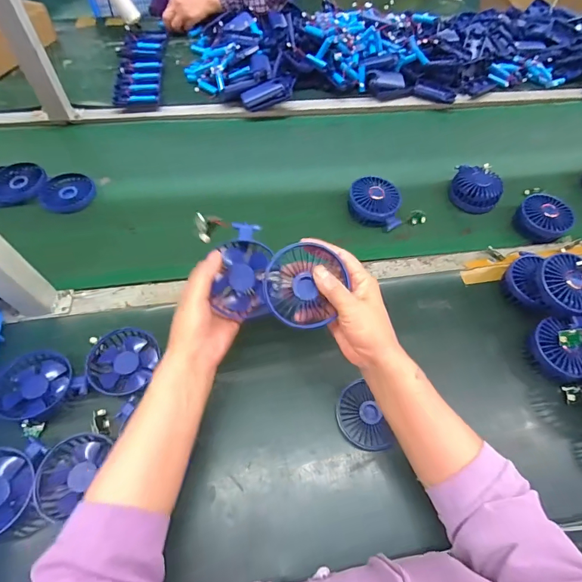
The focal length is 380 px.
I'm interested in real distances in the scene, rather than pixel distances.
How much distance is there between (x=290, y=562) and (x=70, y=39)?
1.136 meters

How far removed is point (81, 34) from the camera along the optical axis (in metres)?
0.918

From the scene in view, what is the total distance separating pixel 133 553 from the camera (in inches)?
12.46

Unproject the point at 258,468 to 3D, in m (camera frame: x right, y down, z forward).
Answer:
(-0.038, 0.214, 0.451)

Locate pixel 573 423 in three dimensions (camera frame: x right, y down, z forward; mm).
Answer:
(377, 177, 486)

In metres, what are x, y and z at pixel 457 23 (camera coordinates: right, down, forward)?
(0.412, -0.659, 0.923)

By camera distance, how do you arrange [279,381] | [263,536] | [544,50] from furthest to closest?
[544,50]
[279,381]
[263,536]

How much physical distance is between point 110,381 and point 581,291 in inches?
24.68

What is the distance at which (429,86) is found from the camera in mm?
811

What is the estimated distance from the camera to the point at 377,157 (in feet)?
2.857

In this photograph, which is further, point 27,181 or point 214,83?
point 214,83

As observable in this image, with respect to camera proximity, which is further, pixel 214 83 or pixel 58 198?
pixel 214 83

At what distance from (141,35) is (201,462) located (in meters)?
0.949

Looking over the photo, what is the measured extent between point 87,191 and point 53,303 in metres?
0.227

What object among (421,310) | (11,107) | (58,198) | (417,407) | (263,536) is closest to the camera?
(417,407)

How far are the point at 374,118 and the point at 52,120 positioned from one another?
646mm

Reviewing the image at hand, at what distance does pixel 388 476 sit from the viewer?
44.1 centimetres

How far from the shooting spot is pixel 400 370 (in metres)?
0.369

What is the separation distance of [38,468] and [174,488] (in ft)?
0.551

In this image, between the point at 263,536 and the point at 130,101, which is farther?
the point at 130,101

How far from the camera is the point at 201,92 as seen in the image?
2.566 feet

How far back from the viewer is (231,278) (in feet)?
1.419

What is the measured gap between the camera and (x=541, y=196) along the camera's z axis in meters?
0.624
